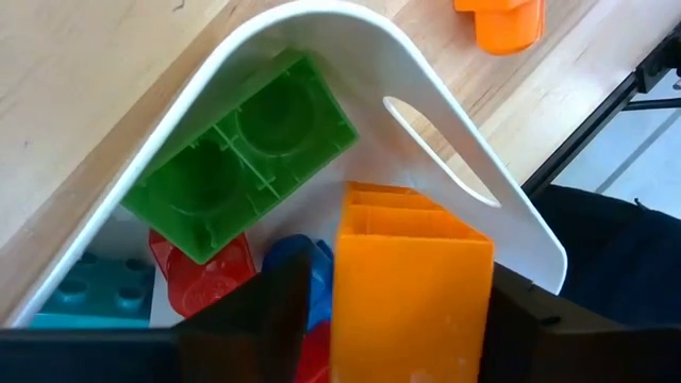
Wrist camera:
If a laser dot intended for the small red plastic block at <199, 282> fell on the big orange plastic block at <415, 259>, would the dot be off to the right or left of where it should be?
Right.
Between the small red plastic block at <199, 282> and the big orange plastic block at <415, 259>, which would max() with key set to pixel x return, the small red plastic block at <199, 282> or the big orange plastic block at <415, 259>?
The big orange plastic block.
Would the big orange plastic block at <415, 259> need a longer hook than the small red plastic block at <199, 282> to pull it in to the camera?
No.
